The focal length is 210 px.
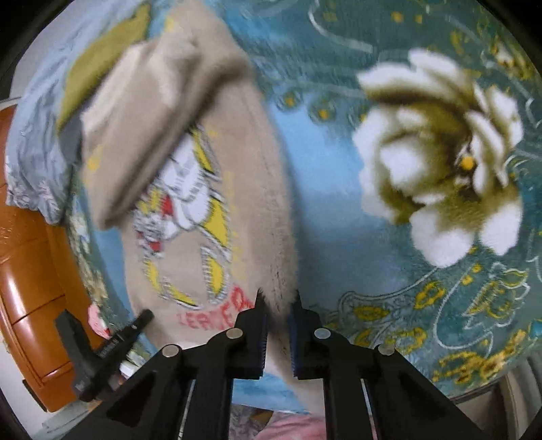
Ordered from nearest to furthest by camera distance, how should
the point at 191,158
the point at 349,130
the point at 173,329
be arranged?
the point at 349,130 < the point at 191,158 < the point at 173,329

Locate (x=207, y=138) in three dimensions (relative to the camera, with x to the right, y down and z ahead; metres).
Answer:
(-0.052, -0.076, 0.148)

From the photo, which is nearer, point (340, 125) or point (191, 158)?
point (340, 125)

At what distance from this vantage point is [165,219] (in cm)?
18.9

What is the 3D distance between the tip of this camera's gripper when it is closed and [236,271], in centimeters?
4.2

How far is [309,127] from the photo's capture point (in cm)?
11.9

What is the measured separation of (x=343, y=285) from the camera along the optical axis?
13.6 cm

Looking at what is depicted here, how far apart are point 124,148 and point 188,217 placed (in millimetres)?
98

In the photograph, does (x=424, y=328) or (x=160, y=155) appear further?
(x=160, y=155)

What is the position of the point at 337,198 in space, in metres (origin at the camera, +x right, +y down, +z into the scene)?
(0.041, -0.022, 0.123)

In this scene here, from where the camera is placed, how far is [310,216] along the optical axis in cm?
13.3

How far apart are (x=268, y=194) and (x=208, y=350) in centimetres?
10.0

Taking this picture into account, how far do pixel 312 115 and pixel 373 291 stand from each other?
0.125 metres

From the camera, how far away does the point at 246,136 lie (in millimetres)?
136

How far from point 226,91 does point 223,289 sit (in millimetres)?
164

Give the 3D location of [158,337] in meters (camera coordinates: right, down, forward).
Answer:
(-0.165, 0.151, 0.242)

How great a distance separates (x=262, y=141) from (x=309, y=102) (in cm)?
4.2

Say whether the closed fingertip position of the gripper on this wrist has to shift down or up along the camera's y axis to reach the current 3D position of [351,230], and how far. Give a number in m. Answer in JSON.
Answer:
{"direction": "up", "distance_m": 0.039}

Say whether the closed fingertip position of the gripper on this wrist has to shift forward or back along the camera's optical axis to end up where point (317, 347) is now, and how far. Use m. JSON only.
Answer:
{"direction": "back", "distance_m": 0.054}

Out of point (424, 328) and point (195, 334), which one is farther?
point (195, 334)

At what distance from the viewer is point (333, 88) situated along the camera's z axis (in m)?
0.105

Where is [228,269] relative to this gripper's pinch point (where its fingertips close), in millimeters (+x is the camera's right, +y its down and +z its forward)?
(-36, -8, 35)

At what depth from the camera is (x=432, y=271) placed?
0.109 meters

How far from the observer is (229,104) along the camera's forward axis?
0.439 feet

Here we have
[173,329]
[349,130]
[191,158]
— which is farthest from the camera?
[173,329]

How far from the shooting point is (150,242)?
213mm
